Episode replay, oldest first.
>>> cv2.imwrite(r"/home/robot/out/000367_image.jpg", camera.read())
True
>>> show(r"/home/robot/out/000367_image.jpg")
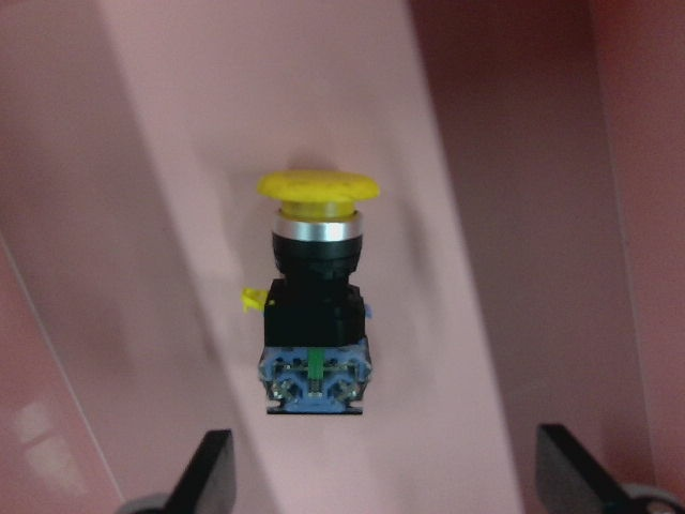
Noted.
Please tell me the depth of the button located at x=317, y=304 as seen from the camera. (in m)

About 0.154 m.

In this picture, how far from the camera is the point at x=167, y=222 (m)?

The point at x=167, y=222 sits about 0.176 m away.

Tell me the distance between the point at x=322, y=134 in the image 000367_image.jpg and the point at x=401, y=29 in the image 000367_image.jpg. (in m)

The distance is about 0.043 m.

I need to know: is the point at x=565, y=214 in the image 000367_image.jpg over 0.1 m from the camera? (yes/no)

Yes

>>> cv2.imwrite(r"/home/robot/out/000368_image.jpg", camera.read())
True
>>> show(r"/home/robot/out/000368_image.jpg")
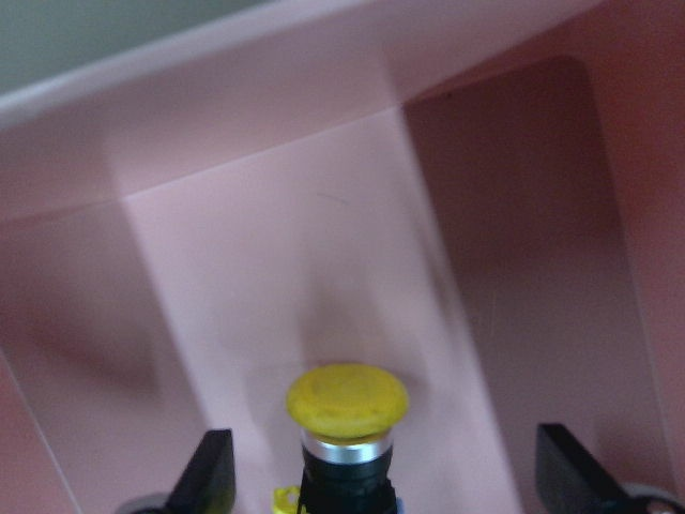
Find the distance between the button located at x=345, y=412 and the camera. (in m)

Depth: 0.143 m.

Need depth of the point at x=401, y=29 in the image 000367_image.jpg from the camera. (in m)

0.166 m or so.

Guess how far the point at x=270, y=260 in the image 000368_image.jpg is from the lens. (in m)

That's 0.168 m.

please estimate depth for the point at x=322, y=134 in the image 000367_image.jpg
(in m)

Its depth is about 0.172 m.

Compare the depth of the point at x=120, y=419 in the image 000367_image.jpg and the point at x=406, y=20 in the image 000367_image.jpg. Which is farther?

I'd go with the point at x=120, y=419 in the image 000367_image.jpg.

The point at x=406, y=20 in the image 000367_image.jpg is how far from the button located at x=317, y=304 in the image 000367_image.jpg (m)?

Straight line: 0.098 m.

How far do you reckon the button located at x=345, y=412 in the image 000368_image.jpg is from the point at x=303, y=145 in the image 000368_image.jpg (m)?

Close to 0.085 m.

